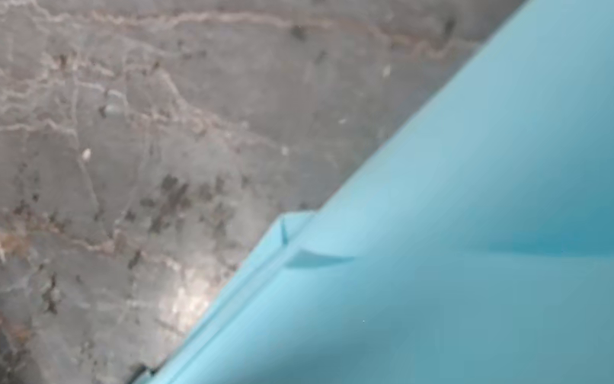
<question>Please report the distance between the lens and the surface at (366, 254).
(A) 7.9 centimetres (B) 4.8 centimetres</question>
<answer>(A)</answer>
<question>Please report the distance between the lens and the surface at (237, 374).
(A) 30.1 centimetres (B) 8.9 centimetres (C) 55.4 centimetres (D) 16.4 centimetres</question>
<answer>(B)</answer>
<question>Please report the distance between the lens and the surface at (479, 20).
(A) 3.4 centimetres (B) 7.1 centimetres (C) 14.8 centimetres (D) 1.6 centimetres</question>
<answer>(B)</answer>
